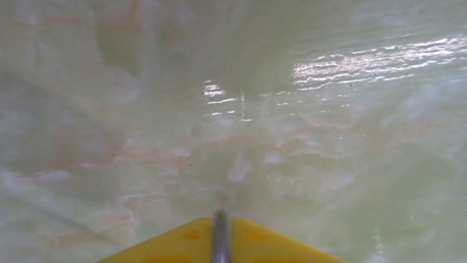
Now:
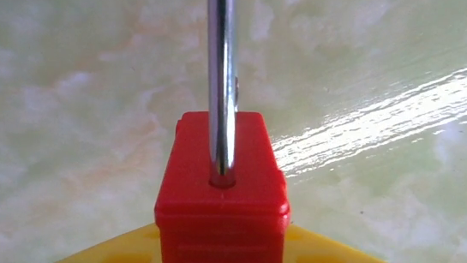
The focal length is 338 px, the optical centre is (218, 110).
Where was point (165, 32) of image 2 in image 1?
[148, 160]
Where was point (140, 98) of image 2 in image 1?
[119, 198]
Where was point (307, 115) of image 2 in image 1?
hidden
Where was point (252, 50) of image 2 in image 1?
[226, 187]
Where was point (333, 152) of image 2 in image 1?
hidden
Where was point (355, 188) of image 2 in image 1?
out of view
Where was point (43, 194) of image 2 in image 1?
[22, 241]
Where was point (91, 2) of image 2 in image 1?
[74, 124]
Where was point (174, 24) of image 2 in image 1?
[157, 156]
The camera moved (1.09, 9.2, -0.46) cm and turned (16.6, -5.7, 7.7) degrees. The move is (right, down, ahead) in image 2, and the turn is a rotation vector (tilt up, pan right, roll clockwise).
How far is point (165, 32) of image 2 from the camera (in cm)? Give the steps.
Match in image 1: (148, 160)
Lens distortion: small
Corrected for the turn = (148, 160) rotated by (-16.6, 5.7, -7.7) degrees = (193, 274)
Disparity in y = 274 - 32 = 242 px
Pixels from centre = 274 - 110 = 164 px
Depth = (focal length × move down - pixels from centre × move ahead) / disparity = (338 × 9.2 - 164 × (-0.46)) / 242 = (3109.6 - (-75.44)) / 242 = 3185.04 / 242 = 13.2 cm
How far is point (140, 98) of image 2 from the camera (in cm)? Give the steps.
Match in image 1: (119, 198)
Lens distortion: small
Corrected for the turn = (119, 198) rotated by (-16.6, 5.7, -7.7) degrees = (165, 323)
Disparity in y = 323 - 98 = 225 px
Pixels from centre = 323 - 110 = 213 px
Depth = (focal length × move down - pixels from centre × move ahead) / disparity = (338 × 9.2 - 213 × (-0.46)) / 225 = (3109.6 - (-97.98)) / 225 = 3207.58 / 225 = 14.3 cm
